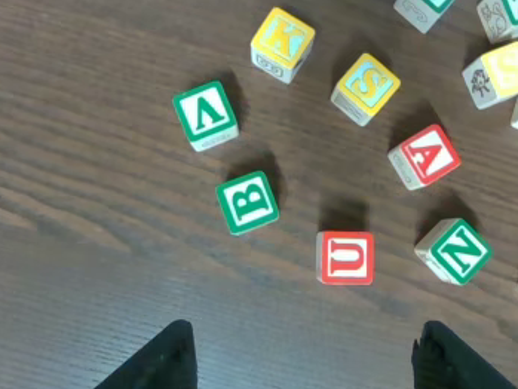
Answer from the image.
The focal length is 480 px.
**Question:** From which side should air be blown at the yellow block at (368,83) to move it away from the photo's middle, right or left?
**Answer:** Left.

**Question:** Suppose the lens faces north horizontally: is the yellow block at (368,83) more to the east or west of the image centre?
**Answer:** East.

